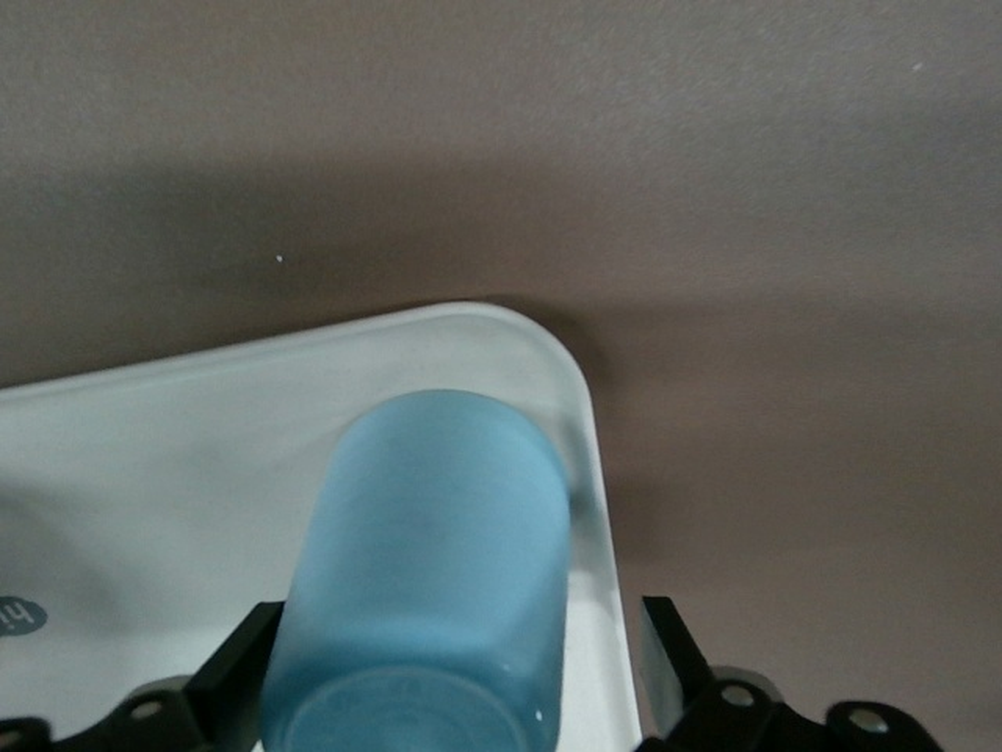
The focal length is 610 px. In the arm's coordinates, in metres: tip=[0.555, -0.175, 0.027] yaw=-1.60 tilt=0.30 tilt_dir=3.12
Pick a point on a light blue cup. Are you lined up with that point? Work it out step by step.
Light blue cup: at (418, 643)
Where the gripper would land: (472, 539)
Gap right in the image ≈ -0.004 m
Gap up in the image ≈ 0.038 m, ignoring height (the point only appears below the landing spot because of the viewpoint)
Image right, in the arm's axes = (cos(yaw), sin(yaw)) = (cos(-1.60), sin(-1.60)) = (-0.029, -1.000)
Image up, in the arm's axes = (-sin(yaw), cos(yaw)) = (1.000, -0.029)
Move = gap right × image right + gap up × image up = -0.004 × (-0.029, -1.000) + 0.038 × (1.000, -0.029) = (0.038, 0.003) m
Target = tip + move = (0.555, -0.175) + (0.038, 0.003) = (0.593, -0.172) m
Length of the move = √(0.038² + 0.003²) = 0.038 m
Lined up (within 0.02 m)? 0.038 ≥ 0.02, so no
